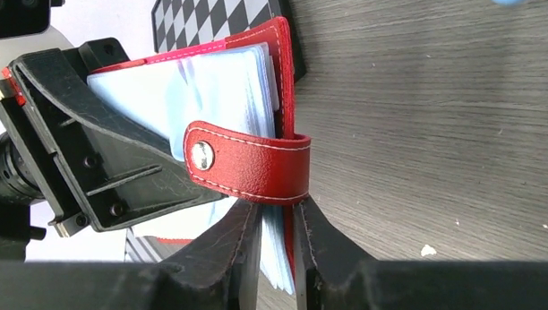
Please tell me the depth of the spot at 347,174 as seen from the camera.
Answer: 11.5 in
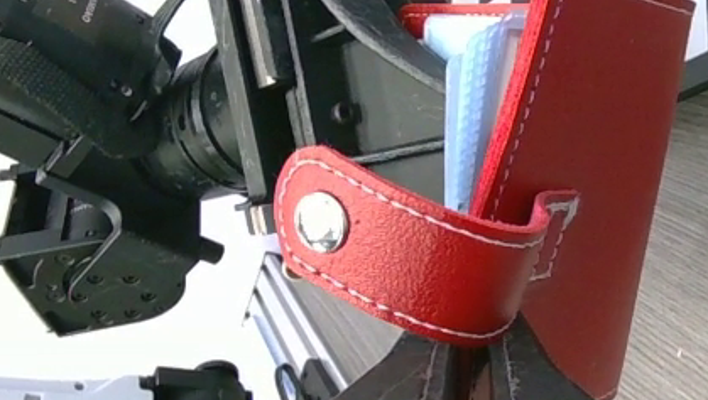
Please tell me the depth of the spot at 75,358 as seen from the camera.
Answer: 31.3 in
